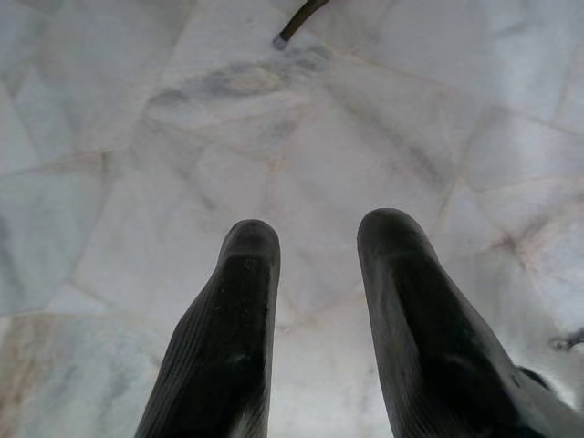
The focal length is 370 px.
Prompt: Can you tell me which is farther away, point x=20, y=260 or point x=297, y=343? Use a full sentence.
Response: Of point x=20, y=260 and point x=297, y=343, the more remote from the camera is point x=20, y=260.

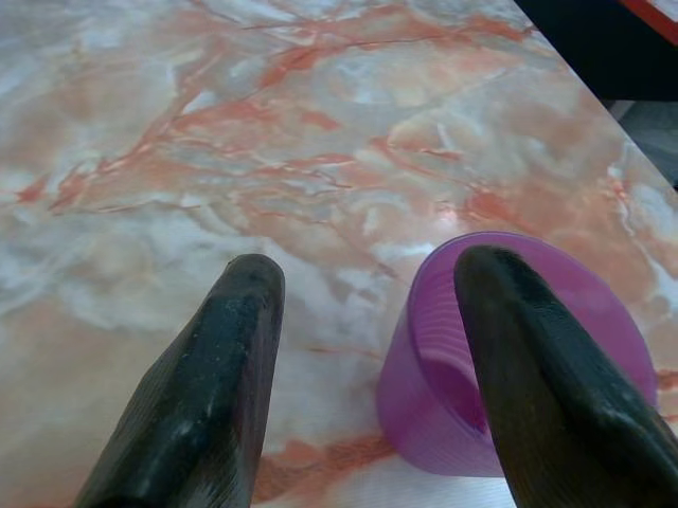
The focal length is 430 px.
Prompt: Can you tell me which is farther away, point x=501, y=311 or point x=318, y=132? Use a full sentence.
Response: Of point x=501, y=311 and point x=318, y=132, the more remote from the camera is point x=318, y=132.

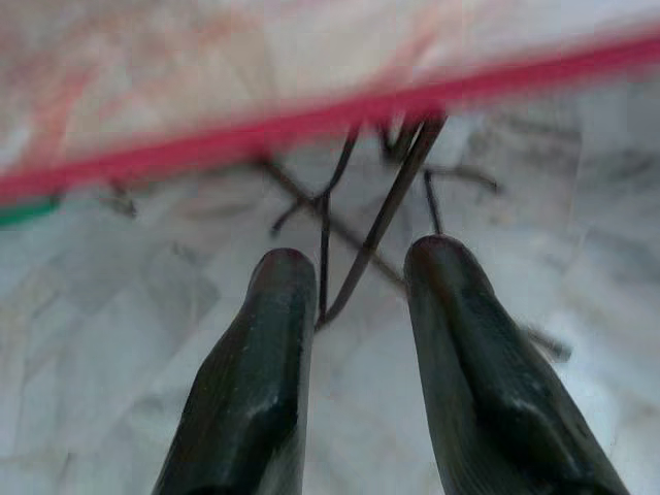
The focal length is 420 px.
Prompt: Can you tell me which is farther away, point x=352, y=384 or point x=262, y=62? Use a full sentence.
Response: Of point x=352, y=384 and point x=262, y=62, the more remote from the camera is point x=352, y=384.

